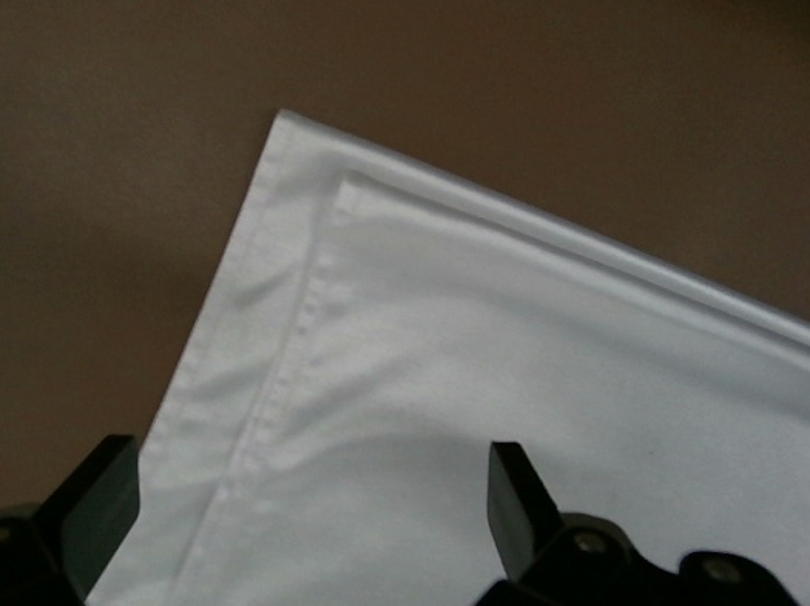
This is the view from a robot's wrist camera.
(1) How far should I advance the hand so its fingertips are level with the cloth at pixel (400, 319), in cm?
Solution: 14
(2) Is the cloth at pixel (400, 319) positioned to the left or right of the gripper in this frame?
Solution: right
